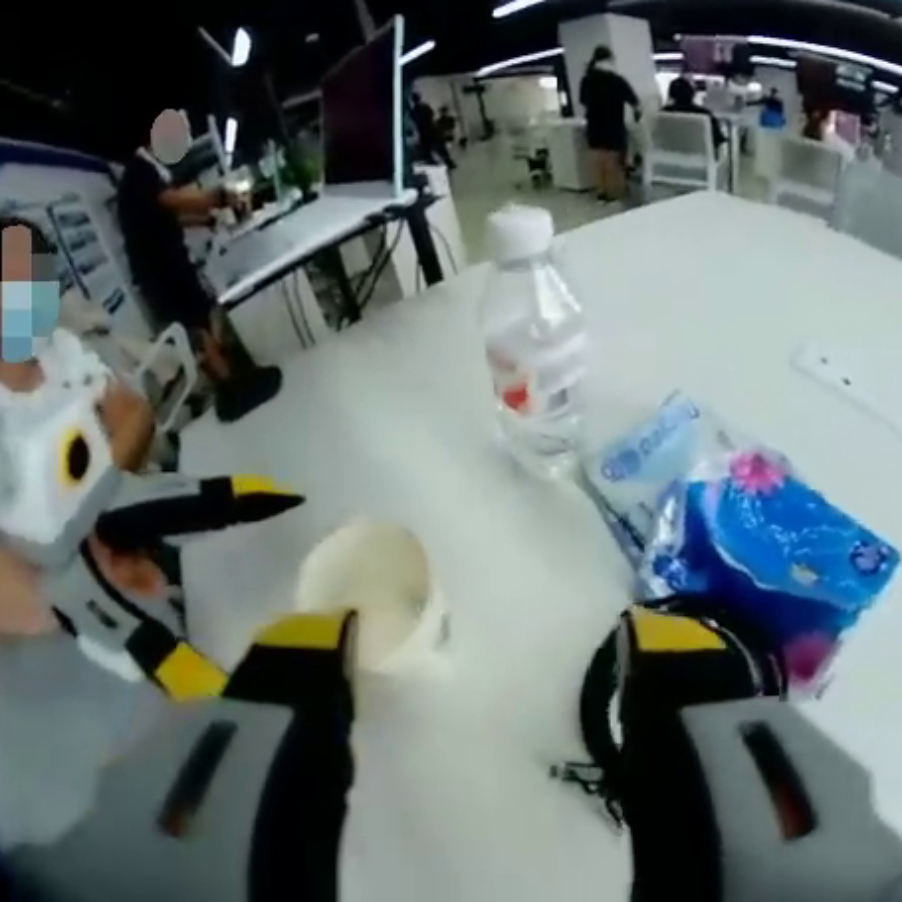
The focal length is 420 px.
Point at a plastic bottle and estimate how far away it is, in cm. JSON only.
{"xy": [530, 308], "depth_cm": 20.7}
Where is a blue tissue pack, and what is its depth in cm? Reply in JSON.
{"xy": [710, 514], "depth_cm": 19.6}
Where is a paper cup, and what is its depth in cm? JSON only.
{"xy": [371, 565], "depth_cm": 21.0}
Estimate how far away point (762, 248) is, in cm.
51.4
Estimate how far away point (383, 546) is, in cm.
20.2
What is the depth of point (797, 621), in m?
0.141
